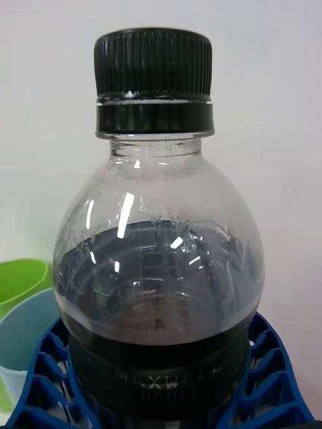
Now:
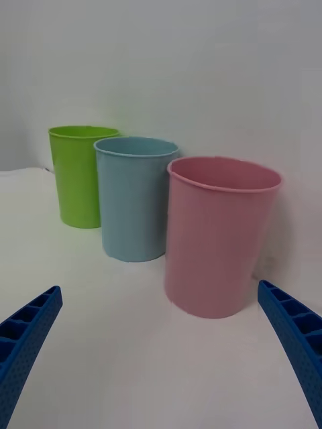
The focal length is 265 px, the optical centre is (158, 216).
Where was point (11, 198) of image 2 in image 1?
out of view
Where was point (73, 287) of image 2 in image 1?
out of view
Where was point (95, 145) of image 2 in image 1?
out of view
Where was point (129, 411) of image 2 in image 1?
out of view
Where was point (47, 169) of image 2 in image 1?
out of view
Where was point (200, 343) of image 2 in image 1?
out of view
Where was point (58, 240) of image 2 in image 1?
out of view
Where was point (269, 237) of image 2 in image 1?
out of view
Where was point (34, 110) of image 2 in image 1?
out of view
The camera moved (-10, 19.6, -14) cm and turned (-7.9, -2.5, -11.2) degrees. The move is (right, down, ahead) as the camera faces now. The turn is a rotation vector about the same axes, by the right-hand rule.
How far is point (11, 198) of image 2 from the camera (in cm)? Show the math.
Match in image 1: out of view, so can't triangulate
Estimated depth ~ 76.4 cm
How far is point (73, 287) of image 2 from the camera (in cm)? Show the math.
Match in image 1: out of view, so can't triangulate
Estimated depth ~ 45.6 cm
